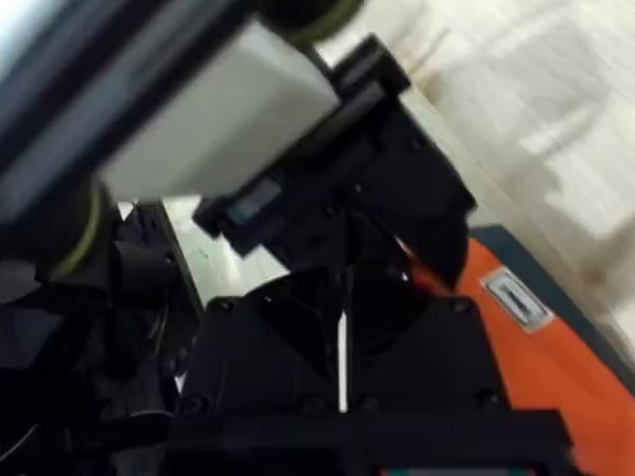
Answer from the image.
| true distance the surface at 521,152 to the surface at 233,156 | 225mm |
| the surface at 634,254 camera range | 263mm |
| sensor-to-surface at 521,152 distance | 309mm |
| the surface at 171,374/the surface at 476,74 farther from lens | The surface at 171,374 |
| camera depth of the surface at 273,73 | 122mm |
